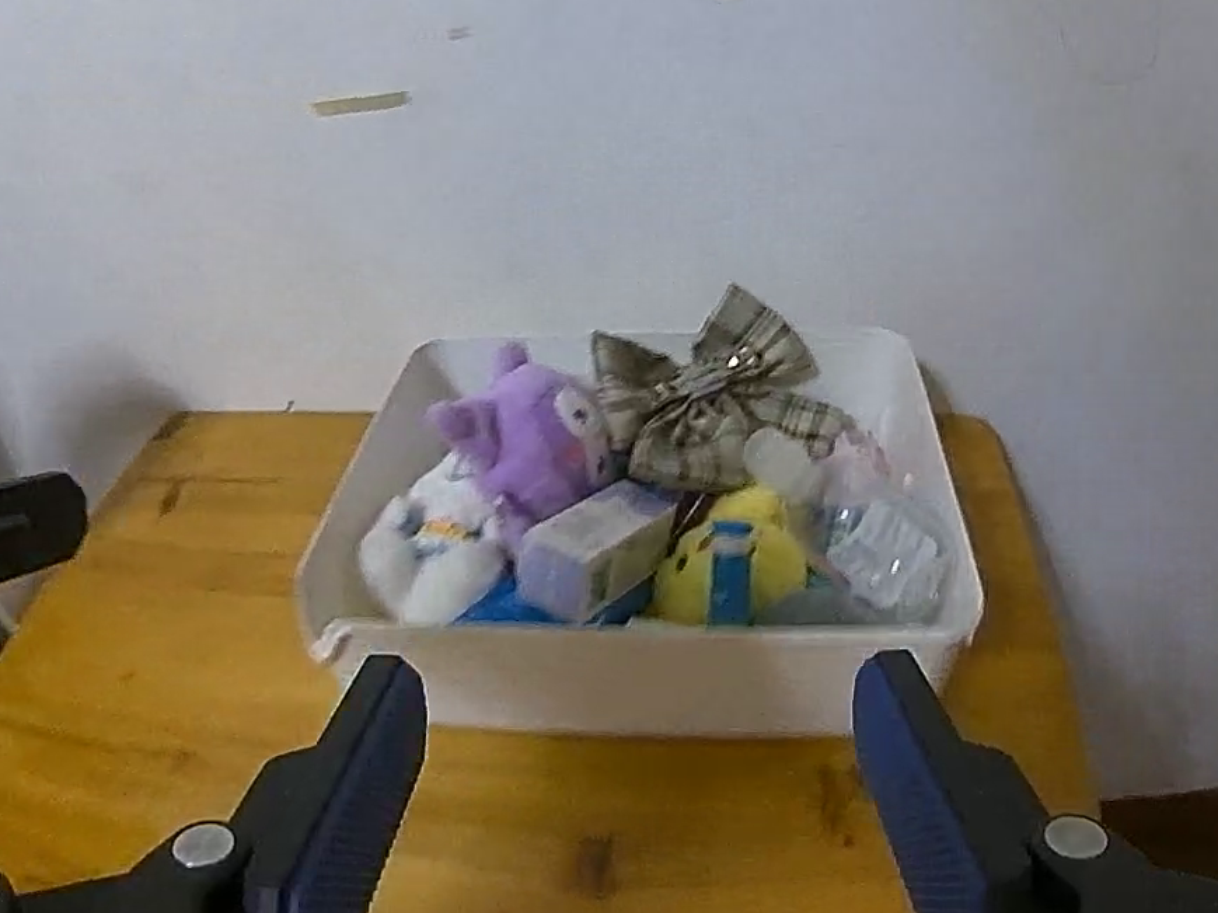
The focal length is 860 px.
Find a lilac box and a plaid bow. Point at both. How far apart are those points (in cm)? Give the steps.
Lilac box: at (600, 553), depth ≈ 39.7 cm
Plaid bow: at (716, 389), depth ≈ 52.1 cm
Difference across the image ≈ 10.4 cm
Depth difference = 52.1 − 39.7 = 12.4 cm
Total distance = √(difference across the image² + depth difference²) = √(10.4² + 12.4²) = 16.2 cm
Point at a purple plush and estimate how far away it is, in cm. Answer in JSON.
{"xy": [523, 427], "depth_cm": 44.6}
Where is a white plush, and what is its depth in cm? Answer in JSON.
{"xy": [425, 543], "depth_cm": 45.4}
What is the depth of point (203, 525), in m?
0.567
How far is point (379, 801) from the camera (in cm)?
9.2
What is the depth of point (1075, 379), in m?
0.549
